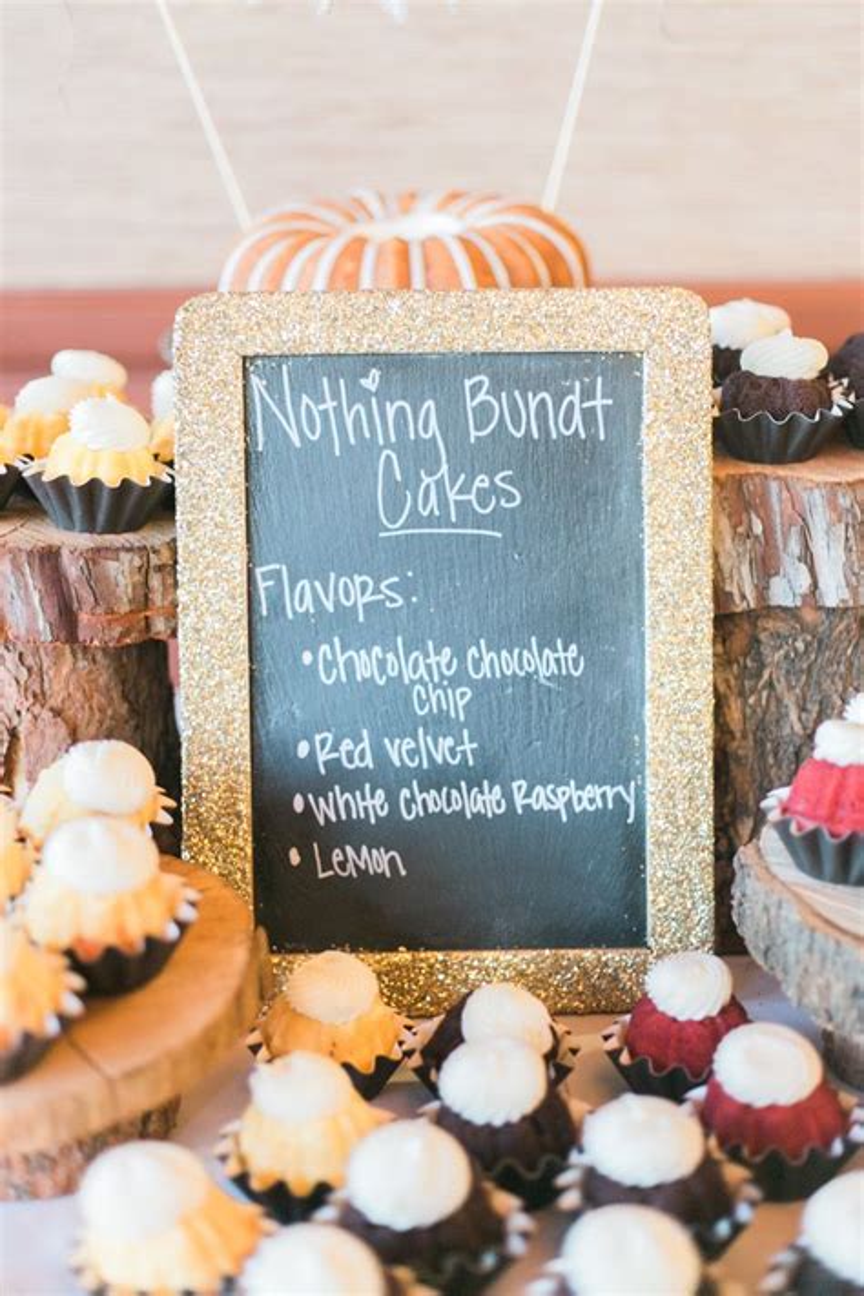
* **length (the black fluted cupcake liner at (x=680, y=1198)):** 7.1 cm
* **the black fluted cupcake liner at (x=680, y=1198) to the white frosting swirl at (x=141, y=1191) straight line:** 19.2 cm
* **estimated 3D distance, the gold glitter frame at (x=664, y=589) to the chalkboard sign at (x=452, y=626):** 9.0 cm
* **the white frosting swirl at (x=141, y=1191) distance from viewpoint:** 85.2 cm
* **the white frosting swirl at (x=141, y=1191) real width:** 4.5 cm
